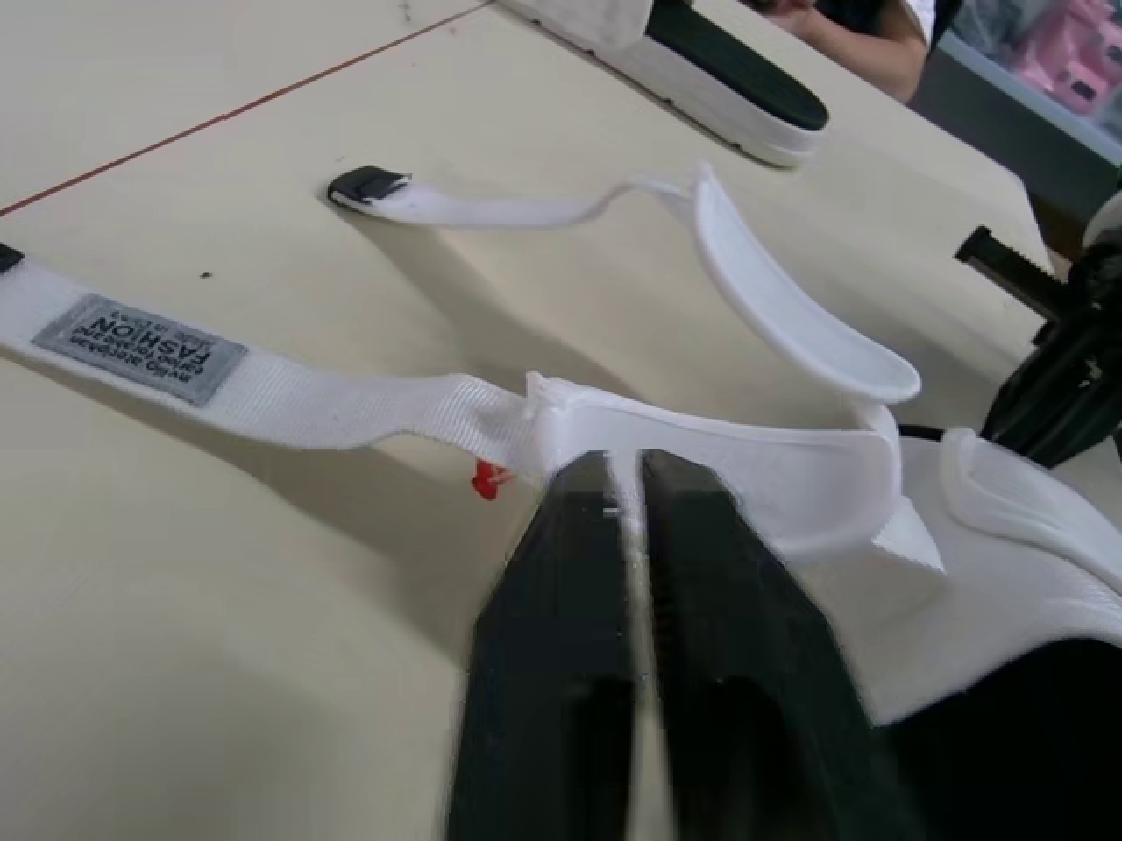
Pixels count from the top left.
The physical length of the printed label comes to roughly 1.4 inches.
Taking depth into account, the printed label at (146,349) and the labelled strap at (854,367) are 6.1 inches apart.
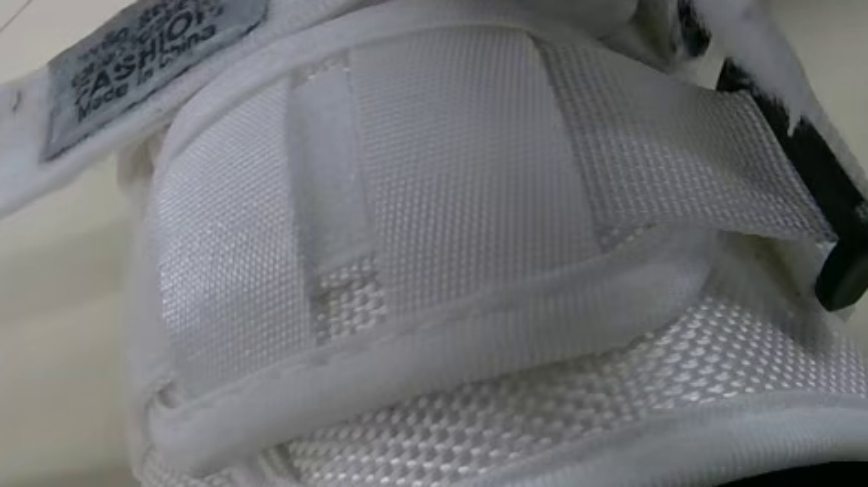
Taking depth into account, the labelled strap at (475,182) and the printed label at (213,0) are 1.7 inches apart.
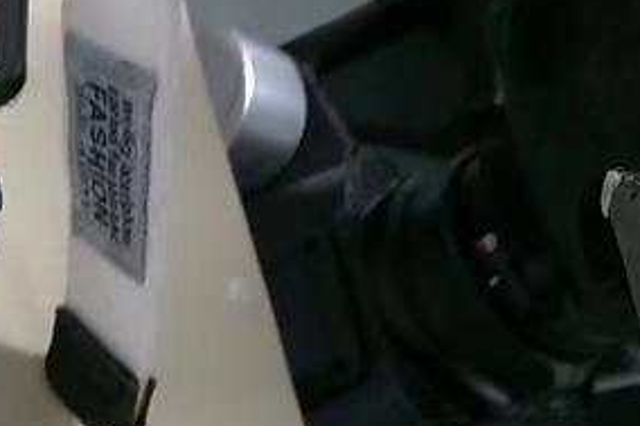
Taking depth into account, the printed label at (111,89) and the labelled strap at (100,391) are 2.3 inches apart.
